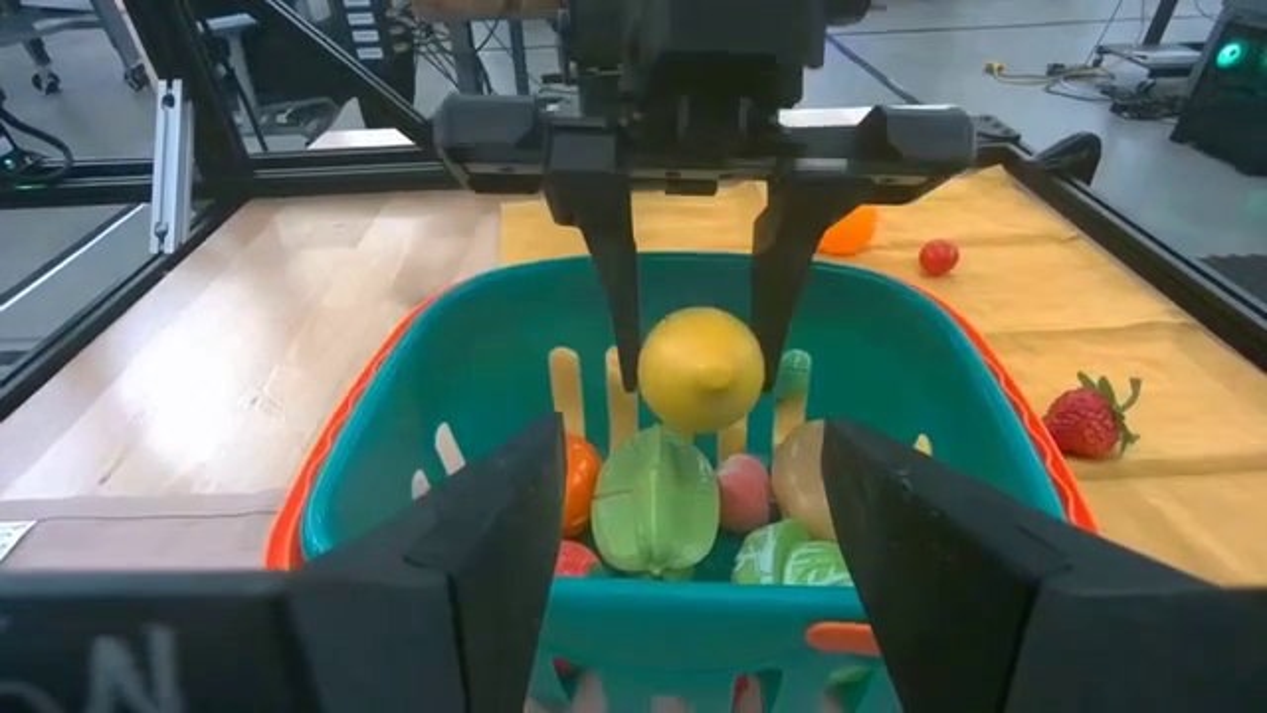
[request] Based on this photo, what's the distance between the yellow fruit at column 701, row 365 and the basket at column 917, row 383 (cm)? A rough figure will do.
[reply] I'd say 10 cm.
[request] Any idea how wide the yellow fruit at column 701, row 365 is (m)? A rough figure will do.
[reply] About 0.04 m across.
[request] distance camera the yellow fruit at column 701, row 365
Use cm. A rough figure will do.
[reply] Close to 21 cm.
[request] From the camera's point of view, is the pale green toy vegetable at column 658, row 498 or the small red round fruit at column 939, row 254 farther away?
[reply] The small red round fruit is further.
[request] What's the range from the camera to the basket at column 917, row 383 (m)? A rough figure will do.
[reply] 0.26 m or so.
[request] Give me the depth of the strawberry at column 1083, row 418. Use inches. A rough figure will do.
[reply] Depth: 12 in.
